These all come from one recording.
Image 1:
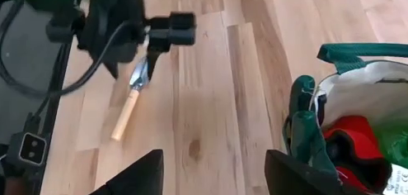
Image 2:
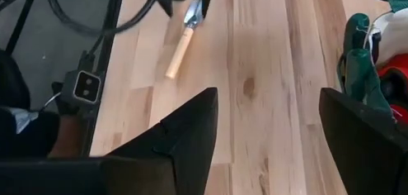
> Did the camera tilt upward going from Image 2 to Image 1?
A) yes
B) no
A) yes
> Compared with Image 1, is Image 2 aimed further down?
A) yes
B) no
A) yes
